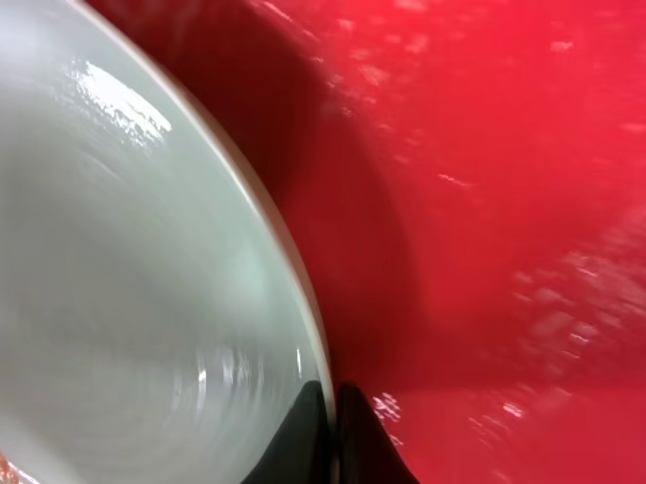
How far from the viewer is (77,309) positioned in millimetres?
106

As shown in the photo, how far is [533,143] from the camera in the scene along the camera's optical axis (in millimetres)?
71

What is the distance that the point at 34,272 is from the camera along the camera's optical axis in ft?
0.35

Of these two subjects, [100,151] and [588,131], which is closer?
[588,131]

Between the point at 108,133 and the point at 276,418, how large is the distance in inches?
2.74

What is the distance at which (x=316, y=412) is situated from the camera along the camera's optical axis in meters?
0.08

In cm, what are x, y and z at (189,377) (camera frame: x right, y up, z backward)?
(-3.1, -3.1, -10.1)

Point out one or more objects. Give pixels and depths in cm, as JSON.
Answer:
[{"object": "plate", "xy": [80, 269], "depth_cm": 10.2}, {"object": "tray", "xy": [551, 202], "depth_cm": 7.3}]

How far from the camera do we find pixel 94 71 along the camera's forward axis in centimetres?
8.5

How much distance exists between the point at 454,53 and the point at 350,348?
0.202ft

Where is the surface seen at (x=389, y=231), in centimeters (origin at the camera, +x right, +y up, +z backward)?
(1.3, 0.2, -8.4)

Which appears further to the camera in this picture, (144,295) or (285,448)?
(144,295)

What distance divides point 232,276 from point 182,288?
1.3 cm

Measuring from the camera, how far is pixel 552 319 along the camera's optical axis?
3.13 inches

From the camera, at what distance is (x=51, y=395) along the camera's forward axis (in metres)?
0.12

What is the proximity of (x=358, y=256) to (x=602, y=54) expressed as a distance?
5.2 centimetres

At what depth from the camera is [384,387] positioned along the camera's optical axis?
0.316 ft

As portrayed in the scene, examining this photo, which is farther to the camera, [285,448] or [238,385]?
[238,385]
